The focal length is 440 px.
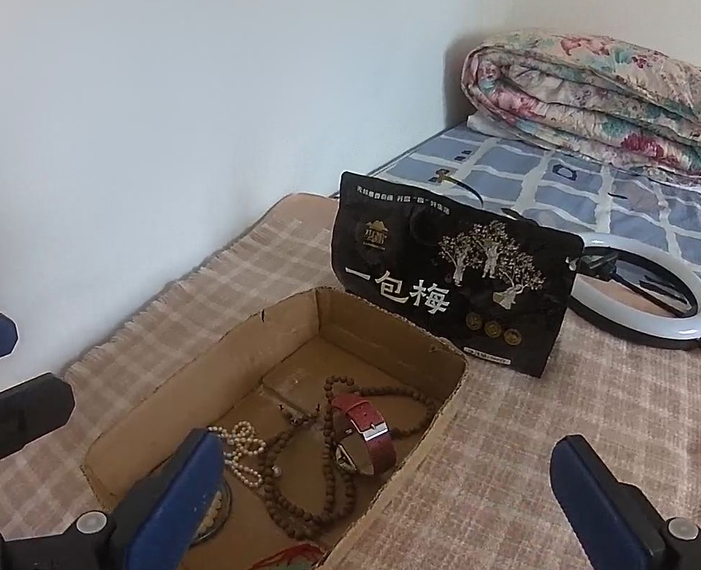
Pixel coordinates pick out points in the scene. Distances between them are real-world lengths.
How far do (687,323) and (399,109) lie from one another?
2.357 ft

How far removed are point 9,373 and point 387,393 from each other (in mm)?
386

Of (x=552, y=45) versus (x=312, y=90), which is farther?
(x=552, y=45)

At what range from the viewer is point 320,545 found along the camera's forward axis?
260 millimetres

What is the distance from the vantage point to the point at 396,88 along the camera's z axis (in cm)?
86.2

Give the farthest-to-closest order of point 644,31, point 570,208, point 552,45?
point 644,31 → point 552,45 → point 570,208

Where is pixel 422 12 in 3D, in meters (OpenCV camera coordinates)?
(0.149, -0.610, 0.836)

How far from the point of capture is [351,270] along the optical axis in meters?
0.446

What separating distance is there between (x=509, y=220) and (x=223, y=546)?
328mm

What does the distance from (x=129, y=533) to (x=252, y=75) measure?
573mm

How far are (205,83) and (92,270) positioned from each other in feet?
0.825

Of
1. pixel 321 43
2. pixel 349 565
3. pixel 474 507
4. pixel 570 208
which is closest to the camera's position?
pixel 349 565

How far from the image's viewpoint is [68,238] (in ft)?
1.254

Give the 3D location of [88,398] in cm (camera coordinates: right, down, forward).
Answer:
(-26.0, 10.6, 36.8)

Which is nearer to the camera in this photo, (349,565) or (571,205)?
(349,565)

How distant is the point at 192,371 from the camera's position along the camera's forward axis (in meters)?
0.326

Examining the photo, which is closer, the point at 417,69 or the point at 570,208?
the point at 570,208

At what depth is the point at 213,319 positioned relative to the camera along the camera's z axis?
463 millimetres

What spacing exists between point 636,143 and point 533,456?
3.070ft

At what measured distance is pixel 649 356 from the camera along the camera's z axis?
15.61 inches

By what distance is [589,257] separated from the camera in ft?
1.803

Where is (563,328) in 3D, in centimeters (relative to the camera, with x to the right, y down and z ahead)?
(23.3, 4.6, 44.0)

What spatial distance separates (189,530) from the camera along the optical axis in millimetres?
84
